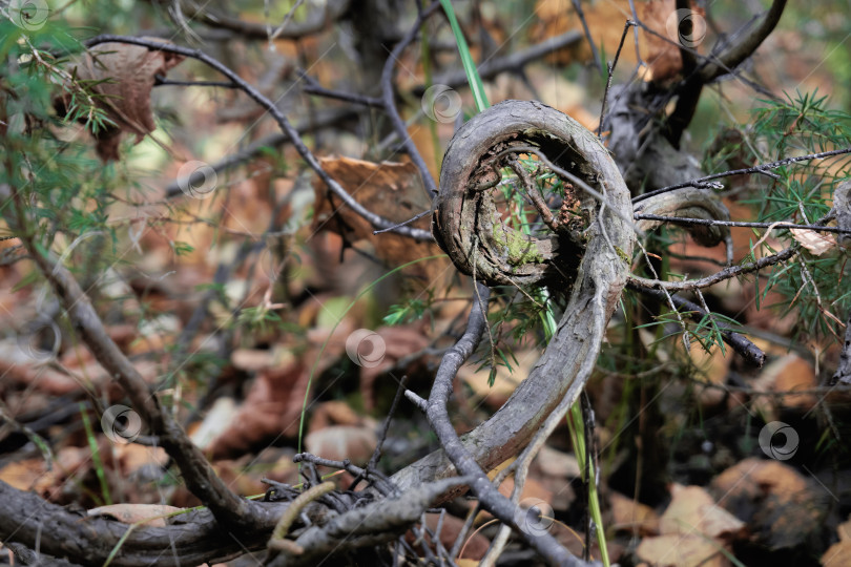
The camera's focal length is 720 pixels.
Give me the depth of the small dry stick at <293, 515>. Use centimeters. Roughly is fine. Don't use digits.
thirty-three centimetres
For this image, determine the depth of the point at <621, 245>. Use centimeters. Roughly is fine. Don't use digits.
thirty-six centimetres
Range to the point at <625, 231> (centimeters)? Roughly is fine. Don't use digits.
thirty-seven centimetres
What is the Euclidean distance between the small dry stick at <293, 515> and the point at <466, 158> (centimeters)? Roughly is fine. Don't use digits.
nineteen centimetres
